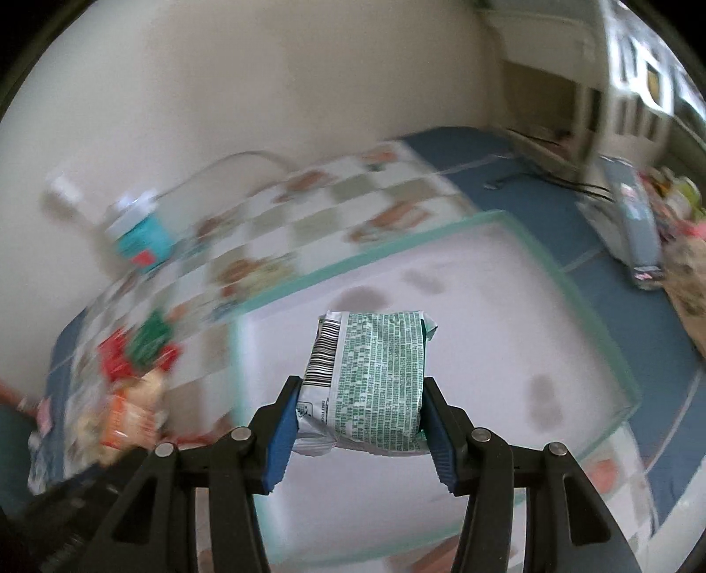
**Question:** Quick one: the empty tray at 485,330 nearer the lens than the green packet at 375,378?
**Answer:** No.

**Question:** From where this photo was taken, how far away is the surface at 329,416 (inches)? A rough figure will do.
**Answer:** ~4 inches.

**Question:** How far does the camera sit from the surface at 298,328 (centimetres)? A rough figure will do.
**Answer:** ~25 centimetres.

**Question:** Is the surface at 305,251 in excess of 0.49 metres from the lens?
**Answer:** No.

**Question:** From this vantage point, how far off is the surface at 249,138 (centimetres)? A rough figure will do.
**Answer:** ~37 centimetres.

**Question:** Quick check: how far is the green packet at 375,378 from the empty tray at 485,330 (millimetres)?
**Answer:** ~144 millimetres.

